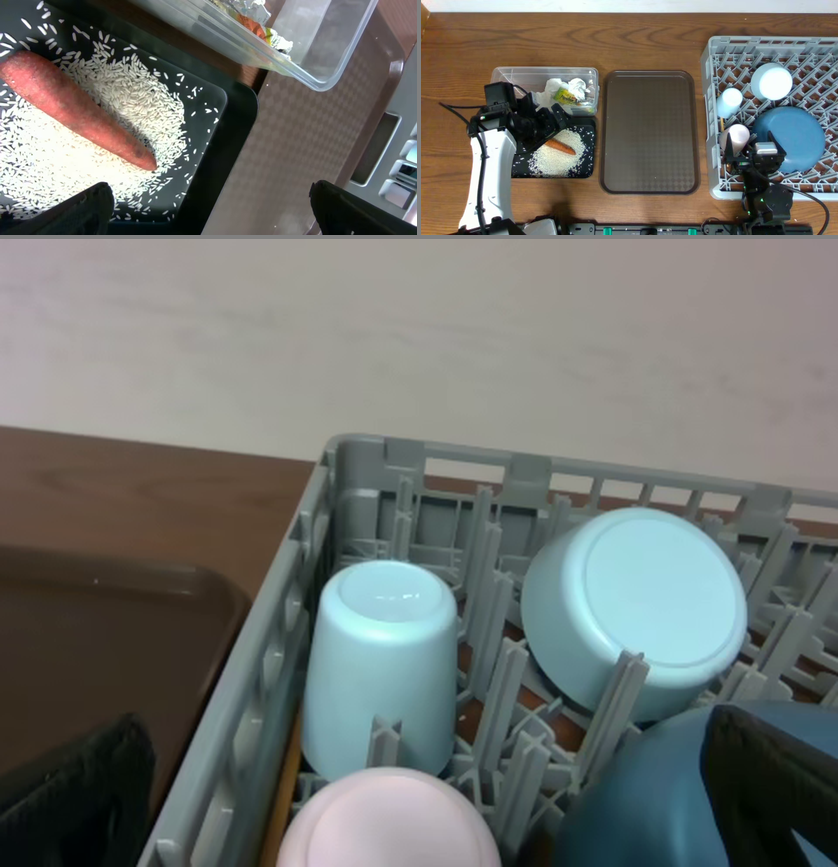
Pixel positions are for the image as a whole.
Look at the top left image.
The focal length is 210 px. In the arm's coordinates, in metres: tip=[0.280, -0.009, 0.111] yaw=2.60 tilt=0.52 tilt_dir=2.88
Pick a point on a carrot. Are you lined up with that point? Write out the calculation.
Carrot: at (79, 111)
Spot straight below the gripper: (146, 119)
Offset right in the picture ≈ -0.050 m
Offset up in the picture ≈ 0.020 m
Picture right, in the arm's axes = (cos(yaw), sin(yaw)) = (cos(2.60), sin(2.60)) = (-0.857, 0.516)
Picture up, in the arm's axes = (-sin(yaw), cos(yaw)) = (-0.516, -0.857)
Move = offset right × picture right + offset up × picture up = -0.050 × (-0.857, 0.516) + 0.020 × (-0.516, -0.857) = (0.033, -0.043) m
Target = tip + move = (0.280, -0.009) + (0.033, -0.043) = (0.313, -0.052) m
Length of the move = √(0.033² + (-0.043)²) = 0.054 m
Lined up (within 0.02 m)? 0.054 ≥ 0.02, so no
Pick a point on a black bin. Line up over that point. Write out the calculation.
Black bin: at (234, 124)
Spot straight below the gripper: (146, 119)
Offset right in the picture ≈ 0.085 m
Offset up in the picture ≈ -0.014 m
Picture right, in the arm's axes = (cos(yaw), sin(yaw)) = (cos(2.60), sin(2.60)) = (-0.857, 0.516)
Picture up, in the arm's axes = (-sin(yaw), cos(yaw)) = (-0.516, -0.857)
Move = offset right × picture right + offset up × picture up = 0.085 × (-0.857, 0.516) + (-0.014) × (-0.516, -0.857) = (-0.066, 0.056) m
Target = tip + move = (0.280, -0.009) + (-0.066, 0.056) = (0.214, 0.047) m
Length of the move = √((-0.066)² + 0.056²) = 0.087 m
Lined up before moving (within 0.02 m)? 0.087 ≥ 0.02, so no
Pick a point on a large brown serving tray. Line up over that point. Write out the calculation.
Large brown serving tray: at (306, 143)
Spot straight below the gripper: (146, 119)
Offset right in the picture ≈ 0.234 m
Offset up in the picture ≈ -0.075 m
Picture right, in the arm's axes = (cos(yaw), sin(yaw)) = (cos(2.60), sin(2.60)) = (-0.857, 0.516)
Picture up, in the arm's axes = (-sin(yaw), cos(yaw)) = (-0.516, -0.857)
Move = offset right × picture right + offset up × picture up = 0.234 × (-0.857, 0.516) + (-0.075) × (-0.516, -0.857) = (-0.162, 0.185) m
Target = tip + move = (0.280, -0.009) + (-0.162, 0.185) = (0.118, 0.176) m
Length of the move = √((-0.162)² + 0.185²) = 0.246 m
Lined up before moving (within 0.02 m)? 0.246 ≥ 0.02, so no
